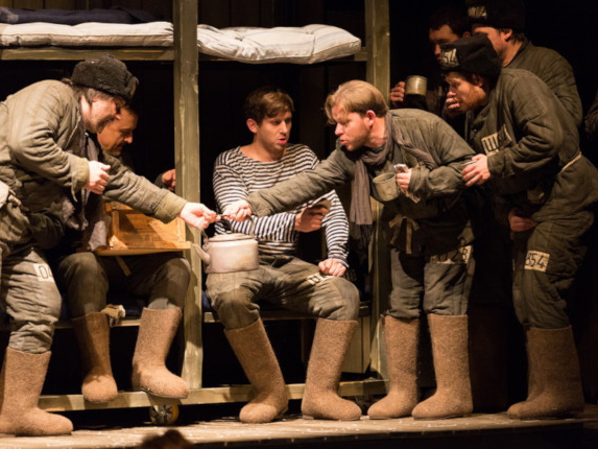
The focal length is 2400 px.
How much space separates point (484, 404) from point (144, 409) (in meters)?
2.18

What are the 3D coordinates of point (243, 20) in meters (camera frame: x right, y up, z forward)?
(-0.32, 1.17, 13.72)

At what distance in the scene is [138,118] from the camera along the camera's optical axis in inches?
515

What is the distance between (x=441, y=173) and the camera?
424 inches

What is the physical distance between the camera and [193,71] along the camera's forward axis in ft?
37.4

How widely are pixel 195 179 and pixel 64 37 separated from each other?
978 millimetres

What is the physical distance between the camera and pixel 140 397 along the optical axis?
36.5 ft

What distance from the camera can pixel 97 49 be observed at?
36.9ft

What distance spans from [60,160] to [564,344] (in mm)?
2467

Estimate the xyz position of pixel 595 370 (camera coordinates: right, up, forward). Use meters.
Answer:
(1.49, -0.73, 12.07)

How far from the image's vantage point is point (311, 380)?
11.3 meters

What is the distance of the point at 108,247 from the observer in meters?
11.0

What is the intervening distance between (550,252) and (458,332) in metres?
0.63

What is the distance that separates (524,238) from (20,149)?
2.50m

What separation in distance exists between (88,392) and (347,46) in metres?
2.20

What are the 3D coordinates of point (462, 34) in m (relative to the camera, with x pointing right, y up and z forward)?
(0.83, 0.96, 12.16)

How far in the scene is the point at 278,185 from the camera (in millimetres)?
11453

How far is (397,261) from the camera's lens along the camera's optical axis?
1146 cm
